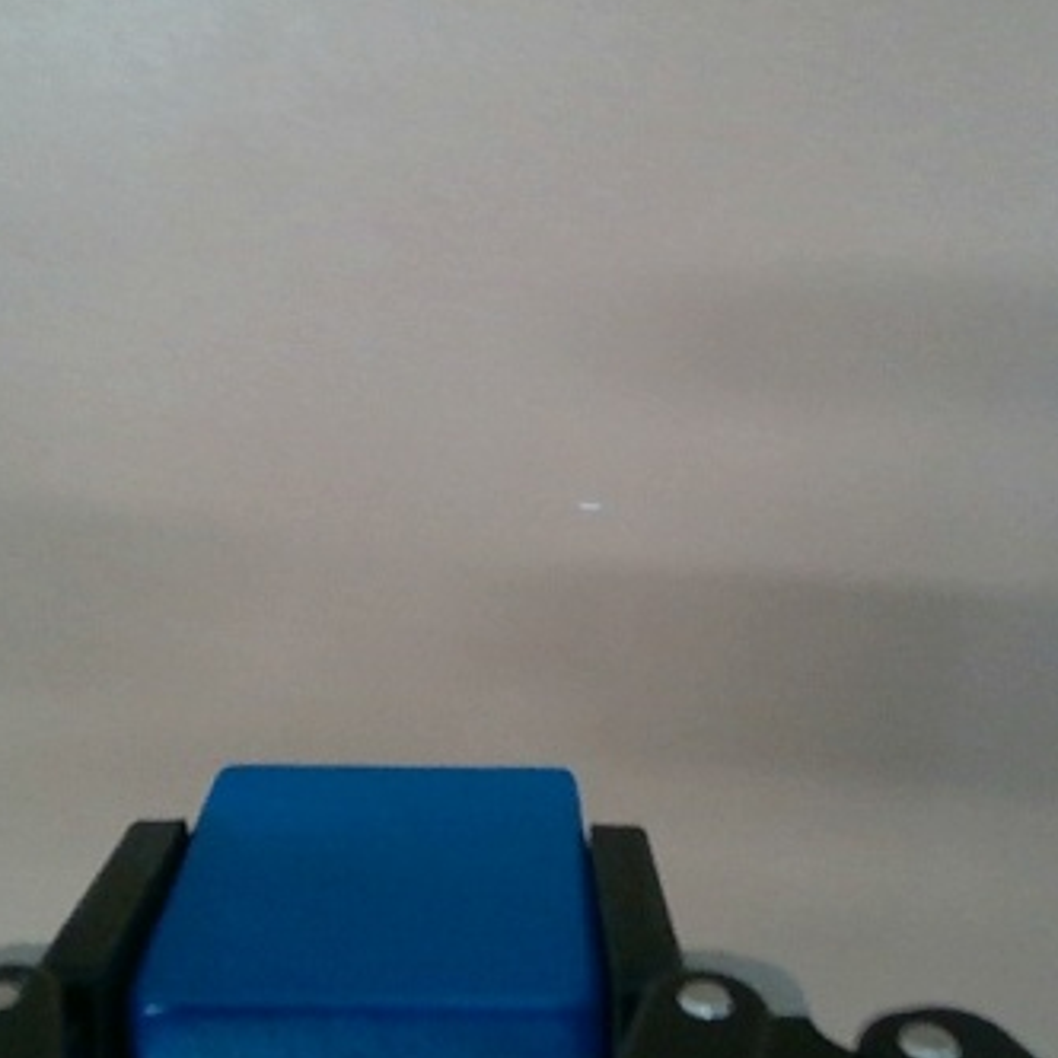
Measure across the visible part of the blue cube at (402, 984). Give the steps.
True size ≈ 4.7 cm
Edge pixels: (135, 984), (607, 984)
Size in the image = 607 - 135 = 472 px
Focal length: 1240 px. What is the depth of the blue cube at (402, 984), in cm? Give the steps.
Depth = focal length · true size / size in the image = 1240 · 4.7 / 472 = 12.3 cm
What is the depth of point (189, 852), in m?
0.141
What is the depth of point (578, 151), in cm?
32.6
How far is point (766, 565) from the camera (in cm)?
34.8
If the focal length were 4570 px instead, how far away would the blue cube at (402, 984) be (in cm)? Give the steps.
Depth = focal length · true size / size in the image = 4570 · 4.7 / 472 = 45.5 cm
